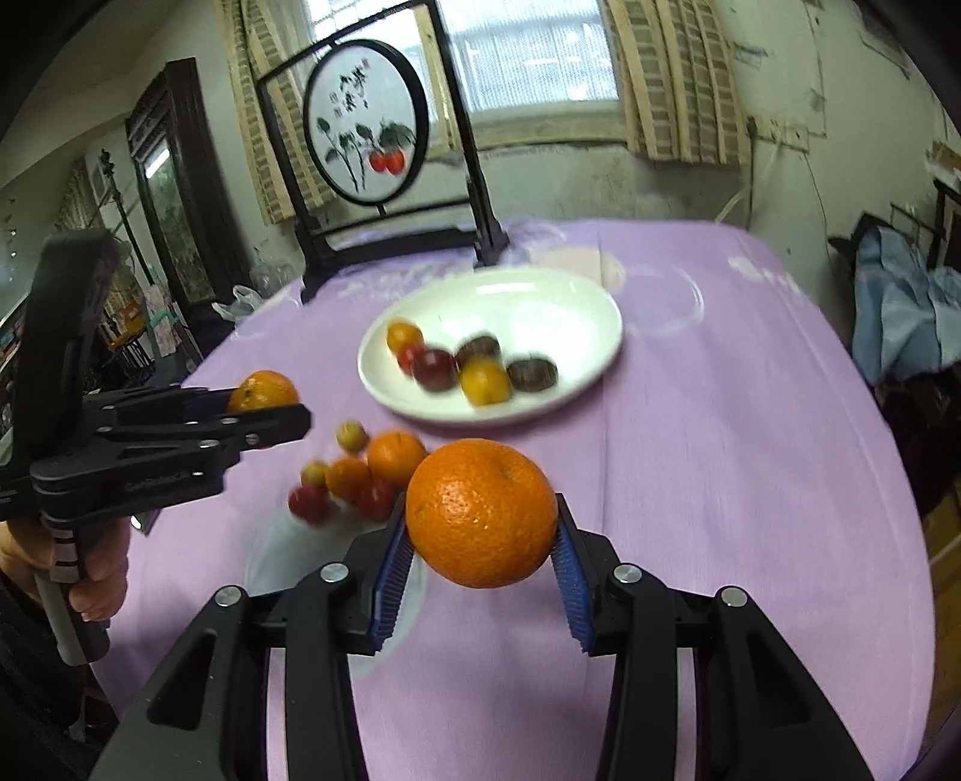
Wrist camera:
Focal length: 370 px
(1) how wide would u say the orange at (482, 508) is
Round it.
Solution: The true width of the orange at (482, 508) is 4 centimeters.
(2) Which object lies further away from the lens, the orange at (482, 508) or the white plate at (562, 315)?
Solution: Of the orange at (482, 508) and the white plate at (562, 315), the one farther from the camera is the white plate.
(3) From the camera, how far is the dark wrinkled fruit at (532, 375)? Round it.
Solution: From the viewpoint of this photo, the dark wrinkled fruit at (532, 375) is 29 centimeters away.
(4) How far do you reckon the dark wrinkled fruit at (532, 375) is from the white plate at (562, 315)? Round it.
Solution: The straight-line distance between the dark wrinkled fruit at (532, 375) and the white plate at (562, 315) is 12 centimeters.
